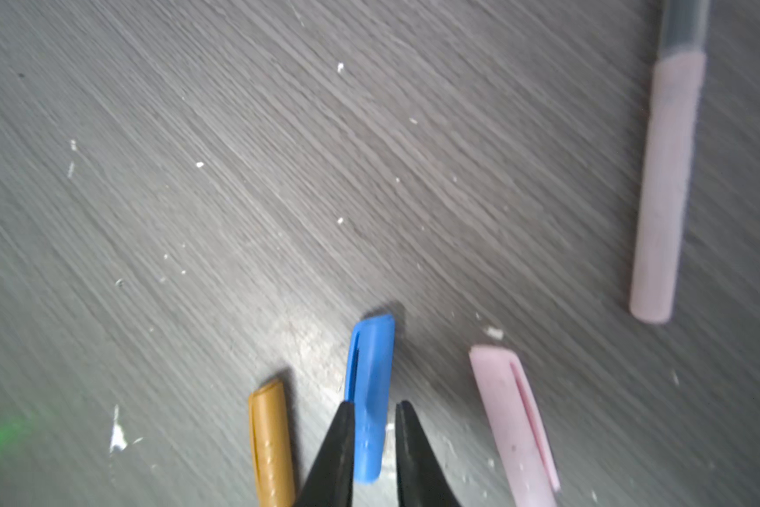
Question: From the wrist camera's view, on which side of the gripper, left or right, could another object sit without sharing the pink cap near <516, 424>'s side?
A) right
B) left
Answer: B)

Question: Would a small move of the gripper to the camera's left take it farther from the pink cap near <516, 424>?
A) yes
B) no
Answer: A)

